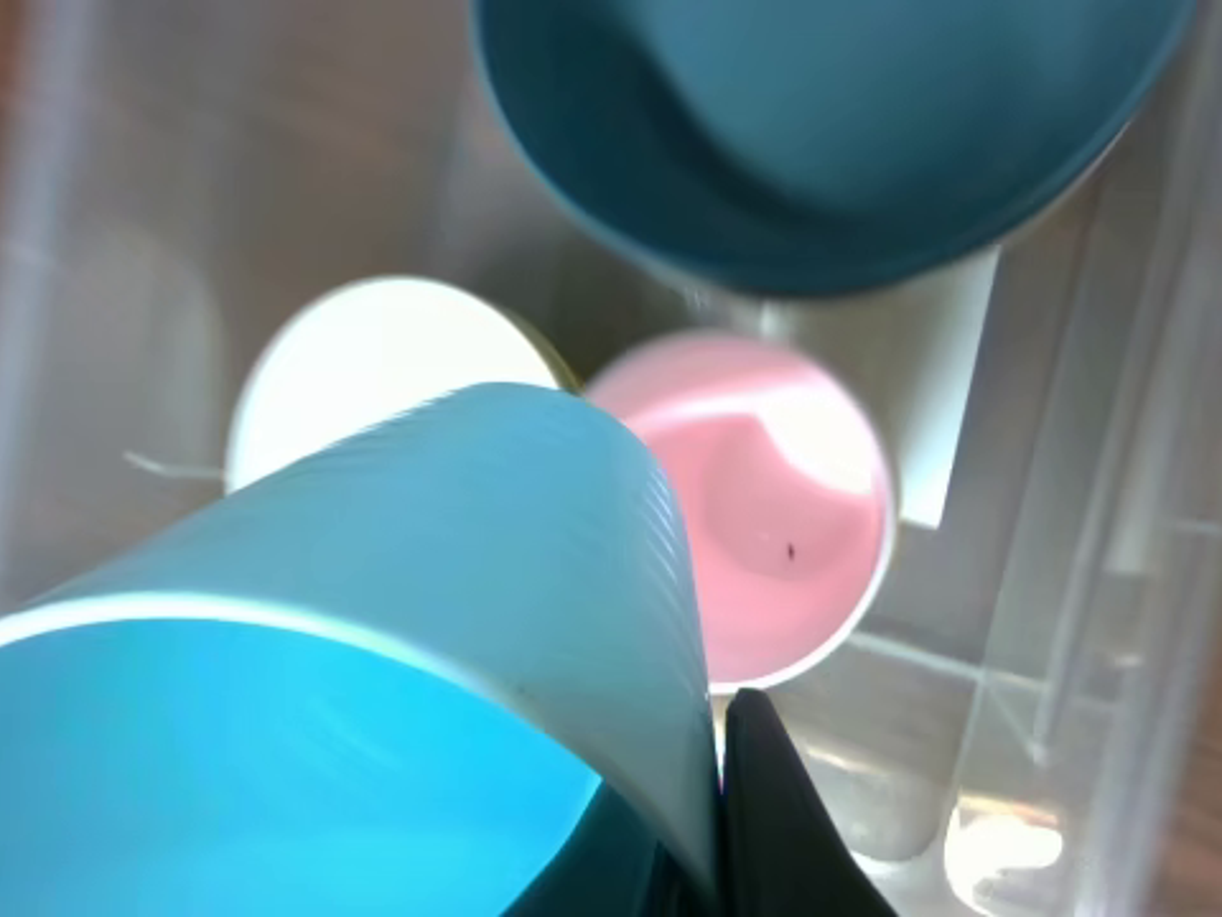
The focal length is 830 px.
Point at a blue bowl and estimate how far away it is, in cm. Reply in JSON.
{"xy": [795, 143], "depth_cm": 23.3}
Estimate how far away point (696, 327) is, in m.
0.287
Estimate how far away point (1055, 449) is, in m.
0.253
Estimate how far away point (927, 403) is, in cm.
26.3
